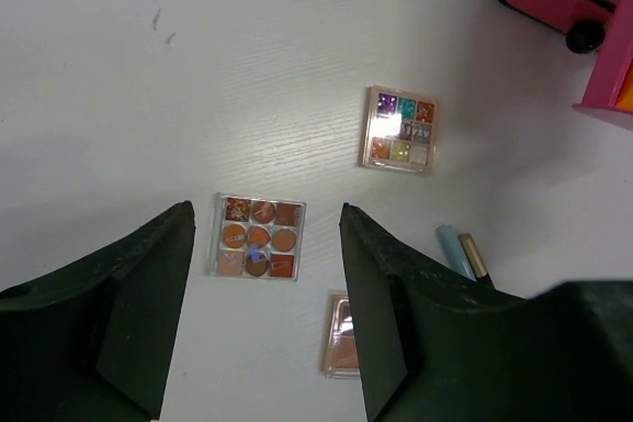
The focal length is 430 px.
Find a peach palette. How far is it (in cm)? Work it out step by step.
Position in the image: (345, 335)
Edges: (340, 293), (340, 376)
Span in pixels = 376 - 293 = 83 px
Actual span ~ 7.0 cm
Depth = focal length * actual span / span in pixels = 430 * 7.0 / 83 = 36.3 cm
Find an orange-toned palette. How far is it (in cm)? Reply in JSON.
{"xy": [258, 236], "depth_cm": 34.6}
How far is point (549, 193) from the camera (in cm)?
42.6
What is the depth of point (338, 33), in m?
0.368
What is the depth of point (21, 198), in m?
0.302
